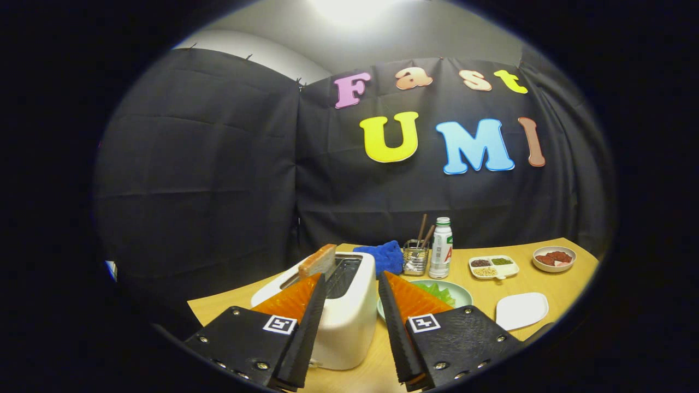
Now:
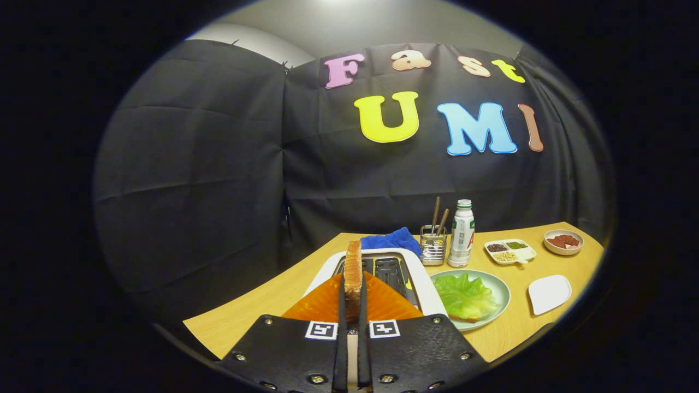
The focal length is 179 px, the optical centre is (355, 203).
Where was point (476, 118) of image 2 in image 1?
[474, 136]
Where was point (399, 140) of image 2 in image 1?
[399, 160]
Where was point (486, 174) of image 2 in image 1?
[481, 192]
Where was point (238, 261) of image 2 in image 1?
[248, 262]
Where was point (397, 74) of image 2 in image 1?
[400, 93]
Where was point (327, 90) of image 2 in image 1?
[337, 110]
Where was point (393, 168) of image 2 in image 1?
[392, 186]
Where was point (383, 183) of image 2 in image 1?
[382, 200]
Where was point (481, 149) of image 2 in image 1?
[477, 168]
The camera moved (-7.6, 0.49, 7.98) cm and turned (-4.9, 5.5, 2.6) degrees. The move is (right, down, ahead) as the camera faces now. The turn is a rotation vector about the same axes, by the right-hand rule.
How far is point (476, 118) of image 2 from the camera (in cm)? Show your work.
Same point in image 1: (474, 136)
Lens distortion: too large to triangulate
Depth ≈ 58.5 cm
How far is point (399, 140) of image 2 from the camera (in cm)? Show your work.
Same point in image 1: (399, 160)
Lens distortion: too large to triangulate
Depth ≈ 73.7 cm
